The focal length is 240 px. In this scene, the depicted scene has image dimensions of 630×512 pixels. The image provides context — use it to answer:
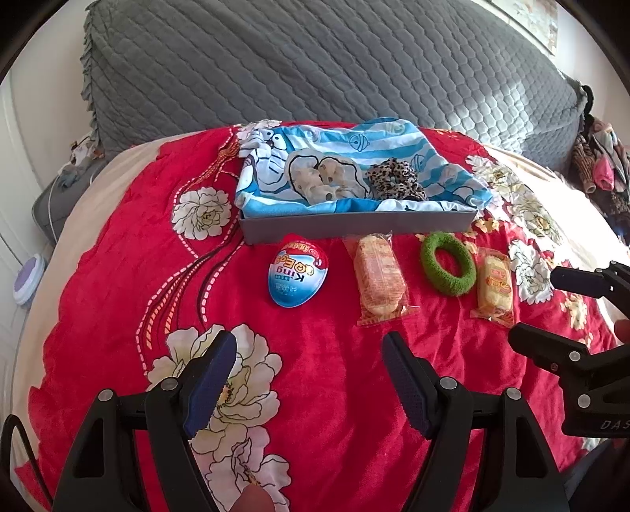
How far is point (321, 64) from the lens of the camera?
45.1cm

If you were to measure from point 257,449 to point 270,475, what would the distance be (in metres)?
0.03

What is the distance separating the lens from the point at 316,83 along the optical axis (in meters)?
0.49

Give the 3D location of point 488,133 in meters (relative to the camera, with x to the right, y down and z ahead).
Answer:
(0.625, -0.483, 0.589)

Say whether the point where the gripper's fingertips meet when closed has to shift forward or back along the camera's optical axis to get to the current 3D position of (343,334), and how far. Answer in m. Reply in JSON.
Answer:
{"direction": "forward", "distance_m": 0.081}

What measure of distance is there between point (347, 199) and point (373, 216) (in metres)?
0.04

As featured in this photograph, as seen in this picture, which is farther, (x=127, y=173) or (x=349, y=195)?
(x=127, y=173)

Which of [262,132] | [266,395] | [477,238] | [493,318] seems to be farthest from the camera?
[262,132]

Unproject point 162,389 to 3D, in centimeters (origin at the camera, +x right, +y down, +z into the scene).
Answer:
(-5.2, 4.1, 6.5)

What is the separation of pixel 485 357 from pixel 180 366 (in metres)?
0.28

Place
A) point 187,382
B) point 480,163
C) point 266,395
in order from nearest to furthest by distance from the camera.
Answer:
point 187,382 < point 266,395 < point 480,163

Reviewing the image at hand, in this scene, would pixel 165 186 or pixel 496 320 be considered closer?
pixel 496 320

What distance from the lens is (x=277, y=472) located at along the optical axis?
13.3cm

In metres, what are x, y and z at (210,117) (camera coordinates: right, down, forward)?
(-0.266, -0.399, 0.508)

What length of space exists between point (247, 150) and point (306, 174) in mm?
121

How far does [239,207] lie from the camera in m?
0.25

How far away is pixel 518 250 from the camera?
252 millimetres

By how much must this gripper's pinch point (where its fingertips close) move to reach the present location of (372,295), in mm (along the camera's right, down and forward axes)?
(54, -12, 77)

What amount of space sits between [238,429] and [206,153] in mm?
443

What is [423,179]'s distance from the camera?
351 mm

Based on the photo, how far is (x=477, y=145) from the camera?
45.8 centimetres

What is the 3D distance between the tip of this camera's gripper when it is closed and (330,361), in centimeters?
8.0

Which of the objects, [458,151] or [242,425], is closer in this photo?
[242,425]

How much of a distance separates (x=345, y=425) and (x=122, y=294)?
25.7cm

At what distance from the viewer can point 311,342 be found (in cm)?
20.6

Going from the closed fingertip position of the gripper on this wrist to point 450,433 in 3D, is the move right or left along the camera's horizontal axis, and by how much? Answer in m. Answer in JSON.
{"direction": "right", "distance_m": 0.040}

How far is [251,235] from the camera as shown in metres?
0.27
